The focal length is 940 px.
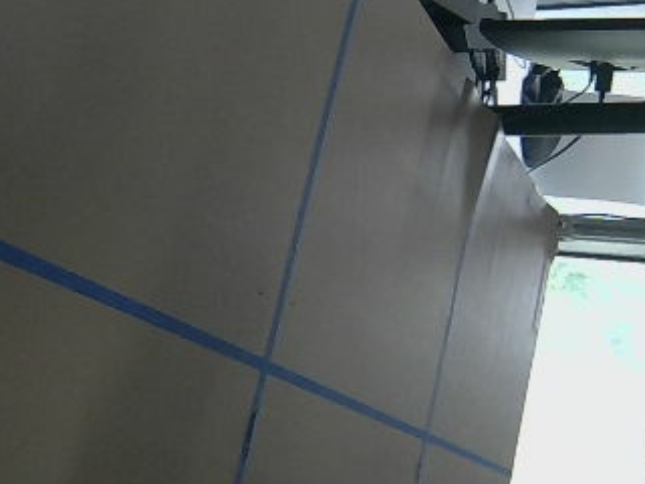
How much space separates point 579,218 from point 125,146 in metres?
1.094

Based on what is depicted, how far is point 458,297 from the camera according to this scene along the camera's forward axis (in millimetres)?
1121

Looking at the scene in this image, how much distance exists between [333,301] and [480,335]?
421 millimetres

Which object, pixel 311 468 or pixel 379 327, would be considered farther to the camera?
pixel 379 327

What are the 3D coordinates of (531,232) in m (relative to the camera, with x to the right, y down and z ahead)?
(0.290, -0.012, 1.361)

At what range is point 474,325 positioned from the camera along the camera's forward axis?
1181 mm

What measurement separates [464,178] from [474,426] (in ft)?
1.074

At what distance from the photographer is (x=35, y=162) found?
0.496 m

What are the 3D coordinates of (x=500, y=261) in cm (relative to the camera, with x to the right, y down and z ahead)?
(22.9, 2.5, 124.9)

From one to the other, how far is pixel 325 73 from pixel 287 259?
0.158 meters

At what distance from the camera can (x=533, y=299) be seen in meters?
1.402

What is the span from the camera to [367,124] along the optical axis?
86.6cm

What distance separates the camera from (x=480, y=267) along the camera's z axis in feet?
3.888

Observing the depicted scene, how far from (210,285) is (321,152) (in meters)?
0.185

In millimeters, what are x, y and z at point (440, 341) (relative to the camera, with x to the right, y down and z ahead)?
(132, 113, 1081)

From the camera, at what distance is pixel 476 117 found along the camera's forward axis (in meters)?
1.123

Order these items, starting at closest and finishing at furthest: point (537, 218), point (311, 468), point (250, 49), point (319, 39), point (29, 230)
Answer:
point (29, 230), point (250, 49), point (319, 39), point (311, 468), point (537, 218)

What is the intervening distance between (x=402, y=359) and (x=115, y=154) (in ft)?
1.681

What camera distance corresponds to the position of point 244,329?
0.708 metres

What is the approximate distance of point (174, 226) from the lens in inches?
24.23

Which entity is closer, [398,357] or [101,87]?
[101,87]

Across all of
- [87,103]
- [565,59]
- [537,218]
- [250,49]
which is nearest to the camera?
[87,103]

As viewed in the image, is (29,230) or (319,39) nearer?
(29,230)
